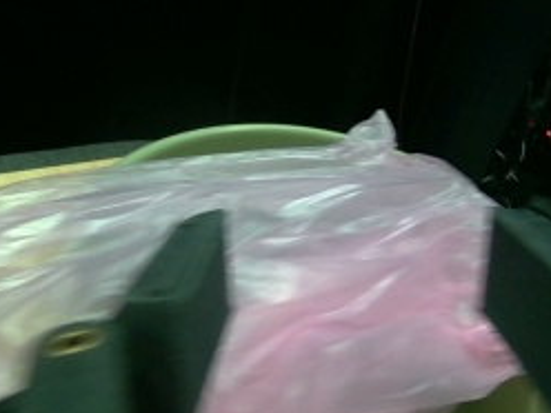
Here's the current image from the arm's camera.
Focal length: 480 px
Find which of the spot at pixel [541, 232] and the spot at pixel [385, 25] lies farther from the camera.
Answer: The spot at pixel [385, 25].
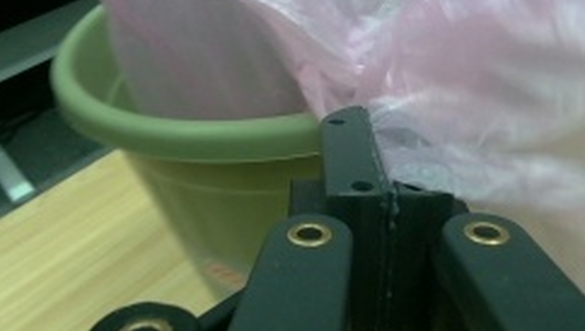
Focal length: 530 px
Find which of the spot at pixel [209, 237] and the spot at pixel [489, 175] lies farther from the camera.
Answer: The spot at pixel [209, 237].
